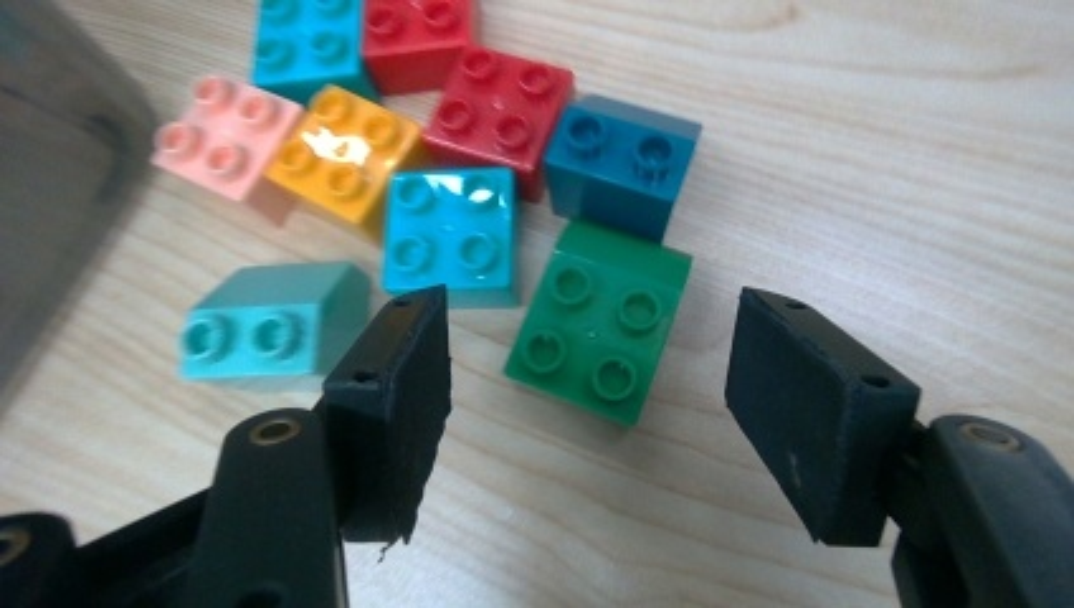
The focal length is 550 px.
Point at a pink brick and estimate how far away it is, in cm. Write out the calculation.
Position in the image: (224, 140)
Endpoints: (215, 190), (261, 91)
Apparent span = √((261 - 215)² + (190 - 91)²) = 109 px
True span ≈ 3.0 cm
Distance from the camera = focal length · true span / apparent span = 550 · 3.0 / 109 = 15.1 cm
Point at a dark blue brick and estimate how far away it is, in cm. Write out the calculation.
Position in the image: (626, 150)
Endpoints: (549, 147), (683, 184)
Apparent span = √((683 - 549)² + (184 - 147)²) = 139 px
True span ≈ 3.2 cm
Distance from the camera = focal length · true span / apparent span = 550 · 3.2 / 139 = 12.7 cm
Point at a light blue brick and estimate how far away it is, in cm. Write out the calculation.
Position in the image: (452, 234)
Endpoints: (383, 238), (515, 238)
Apparent span = 515 - 383 = 132 px
True span ≈ 3.3 cm
Distance from the camera = focal length · true span / apparent span = 550 · 3.3 / 132 = 13.8 cm
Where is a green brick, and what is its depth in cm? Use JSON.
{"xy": [601, 320], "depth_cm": 12.6}
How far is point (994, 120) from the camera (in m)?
0.148
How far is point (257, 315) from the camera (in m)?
0.121
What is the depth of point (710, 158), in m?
0.154
